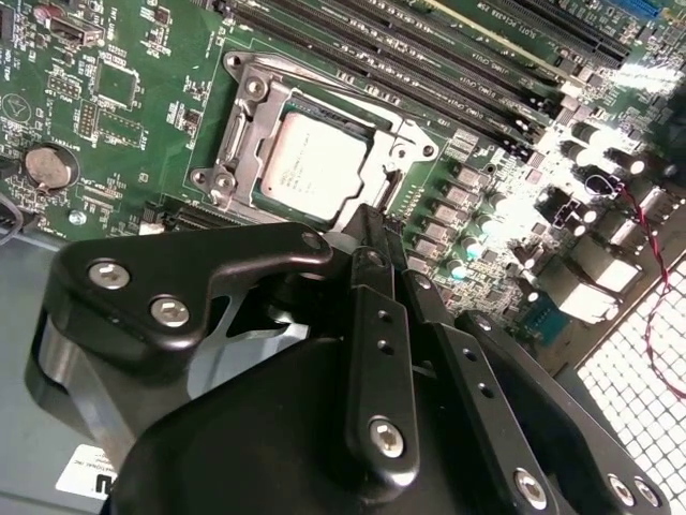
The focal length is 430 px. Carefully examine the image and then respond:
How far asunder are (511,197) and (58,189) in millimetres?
222

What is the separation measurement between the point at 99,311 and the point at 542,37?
0.19m

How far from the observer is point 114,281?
0.07 meters

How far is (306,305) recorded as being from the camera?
111 millimetres

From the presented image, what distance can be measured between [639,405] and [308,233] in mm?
168

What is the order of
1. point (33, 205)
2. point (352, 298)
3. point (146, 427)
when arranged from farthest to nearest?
1. point (33, 205)
2. point (352, 298)
3. point (146, 427)

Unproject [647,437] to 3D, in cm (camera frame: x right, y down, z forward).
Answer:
(12.6, 7.5, 17.2)

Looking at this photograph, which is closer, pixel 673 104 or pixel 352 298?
pixel 352 298

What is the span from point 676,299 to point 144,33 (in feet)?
0.83

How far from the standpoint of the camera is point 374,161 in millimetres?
193

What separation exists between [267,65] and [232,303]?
12.2 cm

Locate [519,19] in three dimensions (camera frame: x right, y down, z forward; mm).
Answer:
(72, -96, 171)

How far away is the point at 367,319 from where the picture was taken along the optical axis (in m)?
0.09

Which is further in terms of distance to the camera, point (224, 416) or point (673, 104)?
point (673, 104)

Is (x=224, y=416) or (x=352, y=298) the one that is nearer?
(x=224, y=416)

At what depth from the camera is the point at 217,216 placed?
215 mm

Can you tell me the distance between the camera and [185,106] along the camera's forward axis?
0.19 meters

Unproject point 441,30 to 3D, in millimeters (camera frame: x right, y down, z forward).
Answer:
(41, -92, 172)

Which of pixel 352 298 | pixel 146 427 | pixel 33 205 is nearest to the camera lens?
pixel 146 427

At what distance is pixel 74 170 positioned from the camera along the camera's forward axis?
0.656 ft

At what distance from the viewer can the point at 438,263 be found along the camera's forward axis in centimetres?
22.9

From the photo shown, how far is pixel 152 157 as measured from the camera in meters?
0.20

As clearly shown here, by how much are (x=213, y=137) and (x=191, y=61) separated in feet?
0.11
